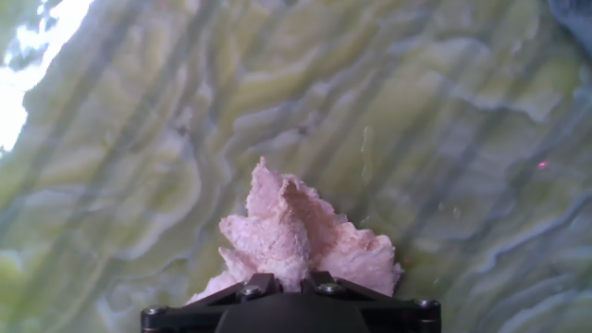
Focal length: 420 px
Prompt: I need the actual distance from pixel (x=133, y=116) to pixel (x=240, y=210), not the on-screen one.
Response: Approx. 0.095 m

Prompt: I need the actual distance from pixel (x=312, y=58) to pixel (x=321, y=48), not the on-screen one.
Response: Approx. 0.009 m

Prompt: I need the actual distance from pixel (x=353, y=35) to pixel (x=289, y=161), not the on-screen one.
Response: Approx. 0.094 m

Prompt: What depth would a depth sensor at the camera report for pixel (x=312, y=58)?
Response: Approx. 0.277 m

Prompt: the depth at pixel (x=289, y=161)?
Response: Approx. 0.284 m

